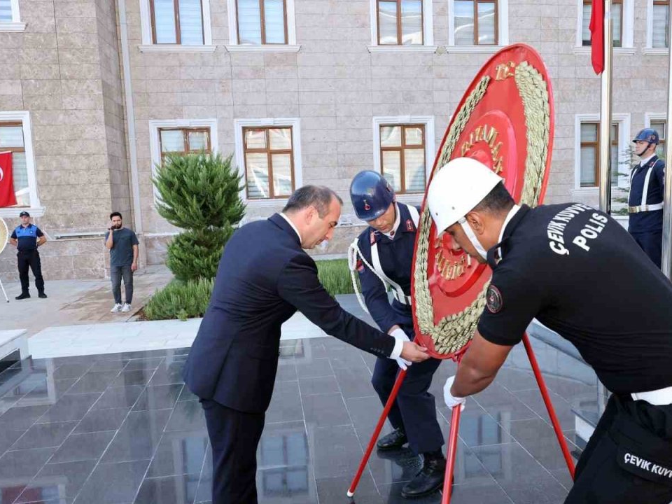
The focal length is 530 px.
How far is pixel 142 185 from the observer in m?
15.6

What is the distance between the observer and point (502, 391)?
474 centimetres

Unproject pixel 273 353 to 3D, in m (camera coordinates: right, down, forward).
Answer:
(-0.30, 0.50, 2.63)

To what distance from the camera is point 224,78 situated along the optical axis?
15.2 m

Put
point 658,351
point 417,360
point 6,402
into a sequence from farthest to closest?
point 6,402 → point 417,360 → point 658,351

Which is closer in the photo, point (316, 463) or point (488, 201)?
point (488, 201)

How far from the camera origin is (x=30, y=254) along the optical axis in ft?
39.3

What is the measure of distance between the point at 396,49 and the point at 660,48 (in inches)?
330

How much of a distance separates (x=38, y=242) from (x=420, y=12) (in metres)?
11.9

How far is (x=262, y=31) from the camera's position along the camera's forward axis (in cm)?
1545

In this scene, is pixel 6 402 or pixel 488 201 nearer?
pixel 488 201

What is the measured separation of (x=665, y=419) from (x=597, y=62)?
3.07m

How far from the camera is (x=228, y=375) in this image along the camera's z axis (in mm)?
2500

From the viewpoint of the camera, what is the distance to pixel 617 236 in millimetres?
1584

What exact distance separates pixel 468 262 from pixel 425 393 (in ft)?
4.31

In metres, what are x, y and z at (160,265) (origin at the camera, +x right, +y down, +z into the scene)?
(-5.06, 0.40, 15.77)

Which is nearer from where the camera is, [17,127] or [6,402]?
[6,402]

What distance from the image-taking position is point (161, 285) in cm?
1255

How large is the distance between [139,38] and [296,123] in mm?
4832

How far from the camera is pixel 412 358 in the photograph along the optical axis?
2612mm

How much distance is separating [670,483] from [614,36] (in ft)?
61.3

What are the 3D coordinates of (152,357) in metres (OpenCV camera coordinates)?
(-2.21, 1.28, 6.61)

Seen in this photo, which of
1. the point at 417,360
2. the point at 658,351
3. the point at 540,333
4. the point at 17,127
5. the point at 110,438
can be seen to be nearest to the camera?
the point at 658,351
